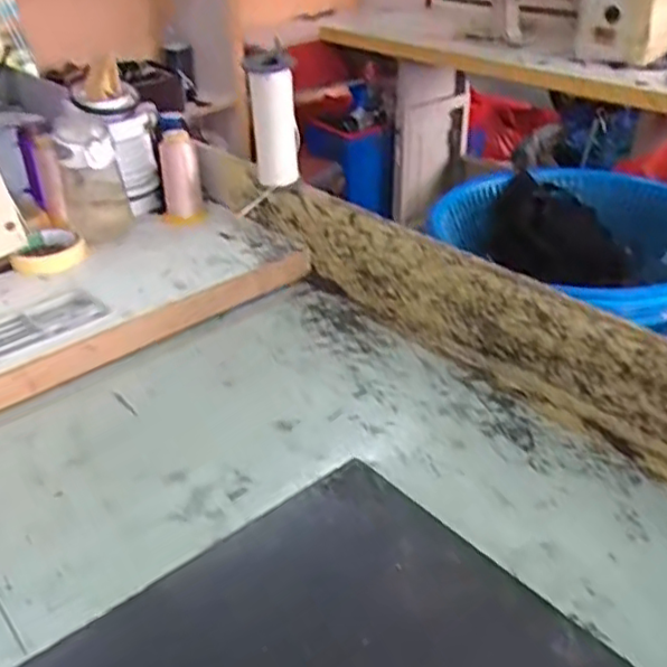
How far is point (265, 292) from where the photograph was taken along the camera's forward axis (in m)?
0.841

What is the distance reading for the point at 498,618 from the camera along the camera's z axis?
431 millimetres

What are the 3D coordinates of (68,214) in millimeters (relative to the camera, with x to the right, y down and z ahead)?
(-351, -158, 928)

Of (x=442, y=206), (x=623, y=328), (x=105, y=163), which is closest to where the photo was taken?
(x=623, y=328)

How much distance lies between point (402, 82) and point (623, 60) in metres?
0.703

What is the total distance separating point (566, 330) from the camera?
0.616m

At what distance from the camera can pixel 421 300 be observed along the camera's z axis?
0.747 metres

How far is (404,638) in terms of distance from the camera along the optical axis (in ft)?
1.382

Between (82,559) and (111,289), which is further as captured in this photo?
(111,289)

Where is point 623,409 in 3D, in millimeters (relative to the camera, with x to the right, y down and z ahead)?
(252, 66, 608)

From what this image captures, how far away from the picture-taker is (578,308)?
23.61 inches

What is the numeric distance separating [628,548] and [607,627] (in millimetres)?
71

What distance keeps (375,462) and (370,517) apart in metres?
0.094

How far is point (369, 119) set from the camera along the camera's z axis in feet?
7.624

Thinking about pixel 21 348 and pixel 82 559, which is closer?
pixel 82 559

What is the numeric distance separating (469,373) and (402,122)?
1694 millimetres

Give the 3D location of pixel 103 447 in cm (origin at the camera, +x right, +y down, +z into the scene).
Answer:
(-20.3, 10.0, 61.8)

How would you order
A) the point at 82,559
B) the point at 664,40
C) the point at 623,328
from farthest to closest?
1. the point at 664,40
2. the point at 623,328
3. the point at 82,559

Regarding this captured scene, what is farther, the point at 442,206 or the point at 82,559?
the point at 442,206

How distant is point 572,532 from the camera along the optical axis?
1.758 feet

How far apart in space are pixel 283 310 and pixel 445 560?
1.357 ft

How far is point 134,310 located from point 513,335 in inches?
15.34

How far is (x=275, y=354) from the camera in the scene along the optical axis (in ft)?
2.435
